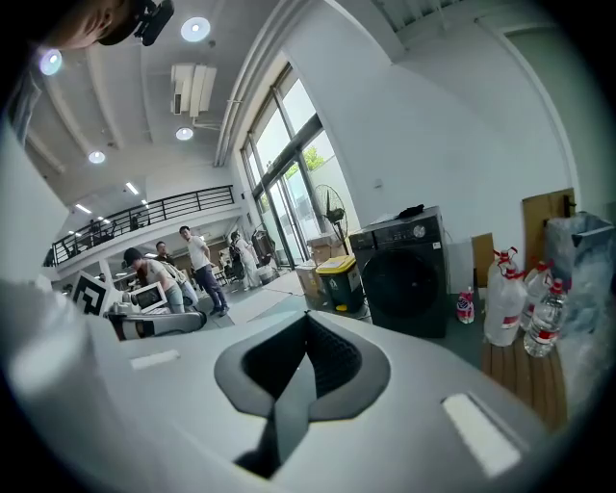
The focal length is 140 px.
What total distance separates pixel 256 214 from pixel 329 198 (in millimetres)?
3568

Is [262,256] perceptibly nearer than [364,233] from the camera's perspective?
No

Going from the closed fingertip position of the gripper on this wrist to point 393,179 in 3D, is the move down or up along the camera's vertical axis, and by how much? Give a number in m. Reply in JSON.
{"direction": "up", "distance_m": 0.699}

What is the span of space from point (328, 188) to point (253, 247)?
11.062 feet

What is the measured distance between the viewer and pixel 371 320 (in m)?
1.21

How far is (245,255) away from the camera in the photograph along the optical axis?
376.4 cm

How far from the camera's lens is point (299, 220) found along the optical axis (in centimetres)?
325.5

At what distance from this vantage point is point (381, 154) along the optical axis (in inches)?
51.61

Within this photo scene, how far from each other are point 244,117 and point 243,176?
1.88 meters

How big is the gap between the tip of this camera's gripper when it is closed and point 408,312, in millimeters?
1042

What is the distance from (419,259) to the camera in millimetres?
704

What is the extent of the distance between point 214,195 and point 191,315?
599.0cm

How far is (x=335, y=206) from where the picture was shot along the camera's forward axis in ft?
5.51

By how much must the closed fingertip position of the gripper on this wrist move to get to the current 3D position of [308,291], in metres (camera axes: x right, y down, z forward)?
(0.017, 0.690, 2.000)

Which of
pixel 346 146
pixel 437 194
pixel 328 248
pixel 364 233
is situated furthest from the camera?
pixel 328 248

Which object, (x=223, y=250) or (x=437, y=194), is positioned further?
(x=223, y=250)

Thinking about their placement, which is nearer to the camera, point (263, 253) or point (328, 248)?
point (328, 248)

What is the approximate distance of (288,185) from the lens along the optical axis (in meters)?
3.18

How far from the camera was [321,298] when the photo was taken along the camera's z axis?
1.89 meters

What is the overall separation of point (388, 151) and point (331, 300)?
5.683 feet

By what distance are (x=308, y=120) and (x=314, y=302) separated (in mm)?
2928

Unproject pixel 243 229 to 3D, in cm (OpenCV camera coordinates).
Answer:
(-239.3, -45.1, 518.1)

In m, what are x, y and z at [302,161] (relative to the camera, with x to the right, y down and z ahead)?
(-0.098, -1.549, 2.589)

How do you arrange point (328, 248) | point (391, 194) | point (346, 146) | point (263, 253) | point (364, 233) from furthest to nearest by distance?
point (263, 253)
point (328, 248)
point (346, 146)
point (391, 194)
point (364, 233)

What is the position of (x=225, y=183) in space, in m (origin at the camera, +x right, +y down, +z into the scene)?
(-3.215, -2.283, 5.033)

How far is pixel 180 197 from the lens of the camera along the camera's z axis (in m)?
4.02

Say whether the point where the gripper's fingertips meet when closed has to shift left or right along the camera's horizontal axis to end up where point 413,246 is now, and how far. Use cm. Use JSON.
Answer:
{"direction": "right", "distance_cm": 60.4}
